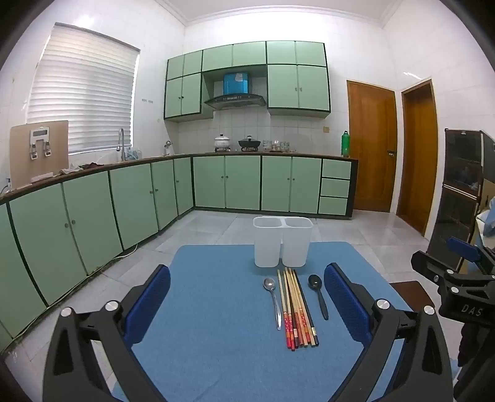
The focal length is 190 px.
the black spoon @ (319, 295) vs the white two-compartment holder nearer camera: The black spoon
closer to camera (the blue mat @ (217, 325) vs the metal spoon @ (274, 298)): The blue mat
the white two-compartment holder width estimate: 0.142 m
